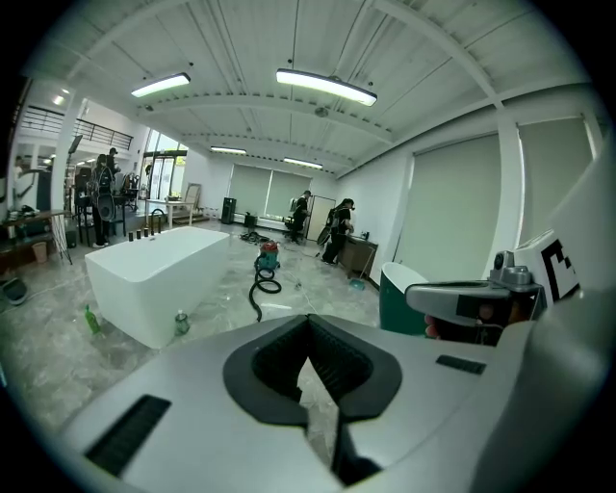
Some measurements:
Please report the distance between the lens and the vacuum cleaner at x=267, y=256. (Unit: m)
2.42

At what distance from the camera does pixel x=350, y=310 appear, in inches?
71

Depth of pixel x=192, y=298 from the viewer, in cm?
115

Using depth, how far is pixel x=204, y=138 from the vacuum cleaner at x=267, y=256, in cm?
446

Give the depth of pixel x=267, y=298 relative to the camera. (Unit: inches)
67

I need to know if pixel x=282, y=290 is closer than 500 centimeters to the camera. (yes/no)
Yes

